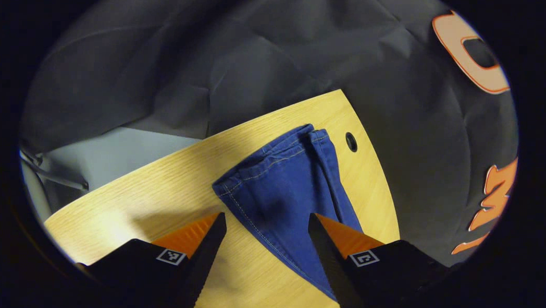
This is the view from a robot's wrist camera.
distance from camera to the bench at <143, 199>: 12.3cm.
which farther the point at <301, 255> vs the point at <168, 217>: The point at <301, 255>.
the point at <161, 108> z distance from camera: 63.6cm.
